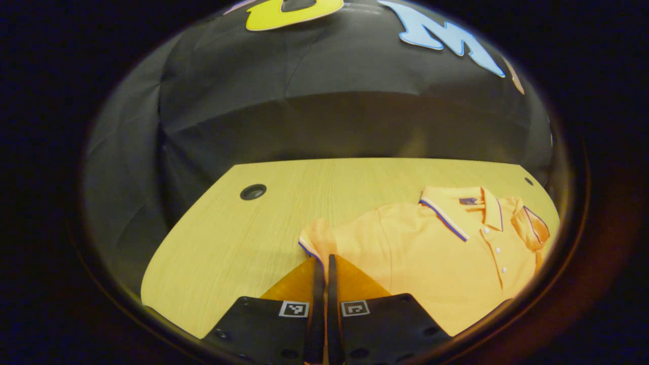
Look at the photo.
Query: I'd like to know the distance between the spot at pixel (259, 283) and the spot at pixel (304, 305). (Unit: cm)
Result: Roughly 10.7 centimetres in a straight line.
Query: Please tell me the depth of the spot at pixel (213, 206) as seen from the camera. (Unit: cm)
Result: Roughly 26.1 centimetres from the viewpoint.
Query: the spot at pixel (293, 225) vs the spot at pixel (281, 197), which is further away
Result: The spot at pixel (281, 197) is further away.
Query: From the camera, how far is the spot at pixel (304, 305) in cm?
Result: Close to 6.3 centimetres.
